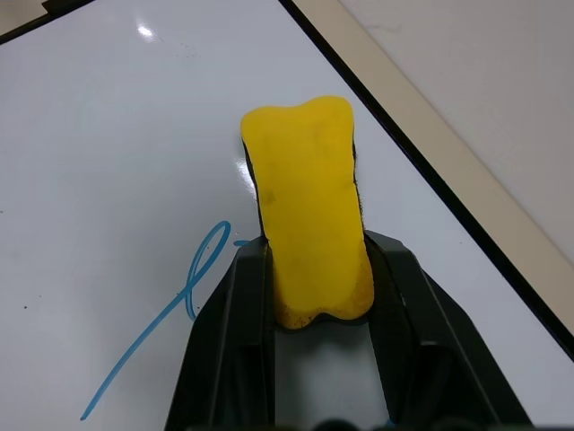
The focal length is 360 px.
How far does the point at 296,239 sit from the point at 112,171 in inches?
3.29

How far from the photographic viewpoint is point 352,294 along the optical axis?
0.279 ft

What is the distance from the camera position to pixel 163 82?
0.143m

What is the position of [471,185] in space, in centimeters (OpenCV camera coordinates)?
(6.4, -1.0, 11.9)

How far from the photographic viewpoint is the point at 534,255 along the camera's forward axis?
11.1 cm

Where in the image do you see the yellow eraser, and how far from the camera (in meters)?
(309, 202), 0.095 meters

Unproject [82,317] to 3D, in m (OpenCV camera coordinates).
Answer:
(-0.068, 0.035, 0.119)

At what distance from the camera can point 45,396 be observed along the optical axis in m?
0.112

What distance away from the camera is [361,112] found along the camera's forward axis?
12.8cm

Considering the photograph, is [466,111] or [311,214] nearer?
[311,214]

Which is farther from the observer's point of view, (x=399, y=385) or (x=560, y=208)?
(x=560, y=208)

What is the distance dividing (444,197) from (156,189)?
10.1 centimetres

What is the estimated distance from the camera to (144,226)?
126 mm

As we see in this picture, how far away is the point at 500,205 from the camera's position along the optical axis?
4.58 inches

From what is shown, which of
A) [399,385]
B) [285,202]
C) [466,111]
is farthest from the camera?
[466,111]

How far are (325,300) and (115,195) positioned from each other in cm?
9.0

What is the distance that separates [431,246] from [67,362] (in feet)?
0.405

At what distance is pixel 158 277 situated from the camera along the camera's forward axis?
121 millimetres
